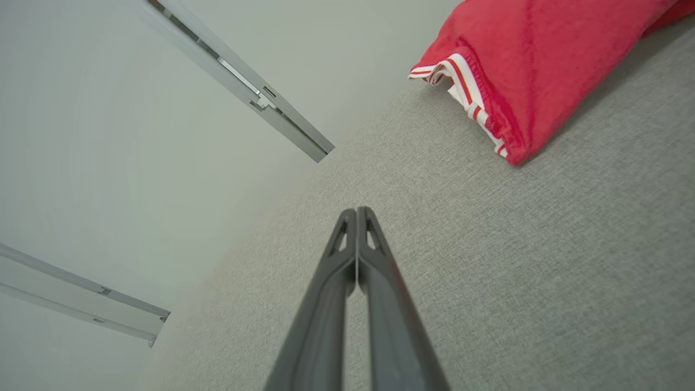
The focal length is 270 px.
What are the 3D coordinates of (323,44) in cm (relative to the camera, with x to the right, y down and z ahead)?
(-5.4, -36.2, 64.2)

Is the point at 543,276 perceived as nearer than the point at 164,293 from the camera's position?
Yes

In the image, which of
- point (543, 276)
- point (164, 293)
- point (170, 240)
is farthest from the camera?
point (164, 293)

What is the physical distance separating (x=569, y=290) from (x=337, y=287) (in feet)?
0.454

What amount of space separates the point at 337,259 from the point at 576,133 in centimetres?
19.4

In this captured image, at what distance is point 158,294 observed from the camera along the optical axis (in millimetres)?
1076

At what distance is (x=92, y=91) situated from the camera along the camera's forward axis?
24.92 inches

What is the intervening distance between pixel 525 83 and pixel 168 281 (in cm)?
125.7

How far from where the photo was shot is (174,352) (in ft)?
1.418

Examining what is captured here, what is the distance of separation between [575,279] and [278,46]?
69.6 centimetres

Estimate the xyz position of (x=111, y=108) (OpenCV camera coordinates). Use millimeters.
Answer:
(-597, -219, 662)

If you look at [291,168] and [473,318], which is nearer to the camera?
[473,318]

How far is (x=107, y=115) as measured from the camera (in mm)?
668

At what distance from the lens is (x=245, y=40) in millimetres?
618

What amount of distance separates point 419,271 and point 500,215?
0.226 feet

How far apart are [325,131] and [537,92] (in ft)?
2.054

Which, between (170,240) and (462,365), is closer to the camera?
(462,365)

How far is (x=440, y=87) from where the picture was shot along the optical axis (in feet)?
1.060

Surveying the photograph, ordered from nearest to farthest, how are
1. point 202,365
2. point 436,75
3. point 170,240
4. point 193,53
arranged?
point 436,75 < point 202,365 < point 193,53 < point 170,240

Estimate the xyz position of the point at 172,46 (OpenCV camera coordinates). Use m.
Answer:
(-0.401, -0.343, 0.607)

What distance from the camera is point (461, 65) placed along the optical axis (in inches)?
9.12

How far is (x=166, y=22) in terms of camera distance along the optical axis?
0.579 metres

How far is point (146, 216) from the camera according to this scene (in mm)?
857
